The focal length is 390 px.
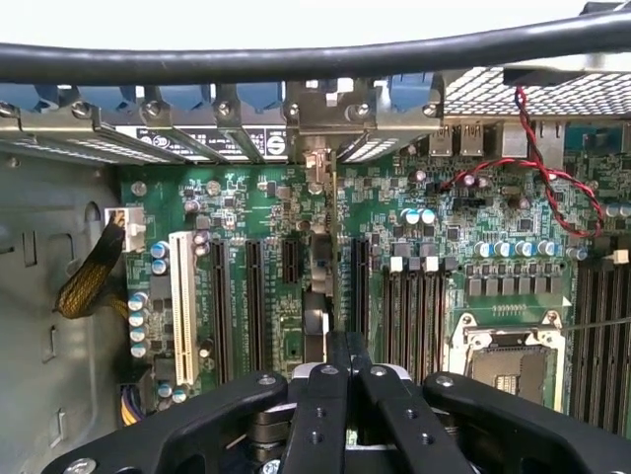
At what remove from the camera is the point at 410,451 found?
74 mm

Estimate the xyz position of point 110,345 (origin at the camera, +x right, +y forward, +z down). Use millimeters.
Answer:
(-115, 218, 59)

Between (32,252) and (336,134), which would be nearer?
(336,134)

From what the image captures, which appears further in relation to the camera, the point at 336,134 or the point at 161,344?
the point at 161,344

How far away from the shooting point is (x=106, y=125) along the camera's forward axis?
0.115m

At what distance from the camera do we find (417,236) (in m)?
0.232

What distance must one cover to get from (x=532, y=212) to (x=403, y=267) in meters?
0.090

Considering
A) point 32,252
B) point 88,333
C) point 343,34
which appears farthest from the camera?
point 88,333

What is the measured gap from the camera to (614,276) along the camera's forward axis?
0.781 ft

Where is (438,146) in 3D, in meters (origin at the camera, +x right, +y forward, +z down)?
(0.068, 0.212, -0.052)

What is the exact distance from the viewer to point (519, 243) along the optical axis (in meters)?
0.235

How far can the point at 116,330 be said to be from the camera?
8.81 inches

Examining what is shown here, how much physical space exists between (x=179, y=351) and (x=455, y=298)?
165 mm

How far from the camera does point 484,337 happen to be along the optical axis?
0.777 feet

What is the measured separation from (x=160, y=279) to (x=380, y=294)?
0.422 ft

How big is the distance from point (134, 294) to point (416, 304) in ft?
0.544

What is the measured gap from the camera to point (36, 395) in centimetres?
15.8

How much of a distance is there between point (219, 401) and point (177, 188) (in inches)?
6.06

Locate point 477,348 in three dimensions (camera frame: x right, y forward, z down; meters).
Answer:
(0.099, 0.235, 0.065)

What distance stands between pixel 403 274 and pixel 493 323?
0.223 ft

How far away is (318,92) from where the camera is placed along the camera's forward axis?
0.114 metres

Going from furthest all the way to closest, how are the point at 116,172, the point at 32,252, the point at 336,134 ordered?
the point at 116,172 > the point at 32,252 > the point at 336,134

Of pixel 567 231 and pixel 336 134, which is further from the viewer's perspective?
pixel 567 231
